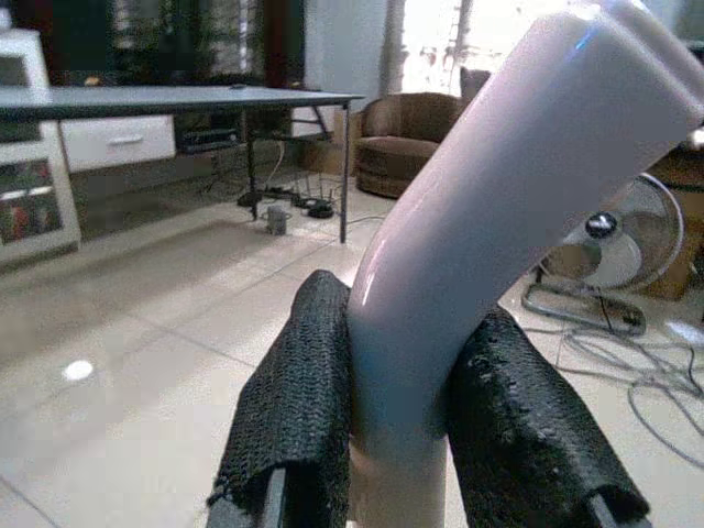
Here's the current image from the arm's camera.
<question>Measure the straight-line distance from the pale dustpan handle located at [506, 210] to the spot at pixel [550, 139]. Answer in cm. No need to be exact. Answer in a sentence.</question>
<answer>The distance of the pale dustpan handle located at [506, 210] from the spot at pixel [550, 139] is about 1 centimetre.</answer>
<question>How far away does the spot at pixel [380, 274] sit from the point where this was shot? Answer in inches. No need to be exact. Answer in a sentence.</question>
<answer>The depth of the spot at pixel [380, 274] is 3 inches.</answer>
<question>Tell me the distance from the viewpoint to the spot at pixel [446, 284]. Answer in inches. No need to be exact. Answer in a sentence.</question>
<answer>From where the picture was taken, the spot at pixel [446, 284] is about 3 inches away.</answer>
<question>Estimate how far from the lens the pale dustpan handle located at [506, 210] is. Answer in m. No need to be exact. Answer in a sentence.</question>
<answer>The camera sees the pale dustpan handle located at [506, 210] at a depth of 0.06 metres.</answer>
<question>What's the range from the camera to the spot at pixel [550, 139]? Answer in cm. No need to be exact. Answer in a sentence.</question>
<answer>The camera is separated from the spot at pixel [550, 139] by 6 centimetres.</answer>
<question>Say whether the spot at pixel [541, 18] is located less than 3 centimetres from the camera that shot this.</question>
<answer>no</answer>
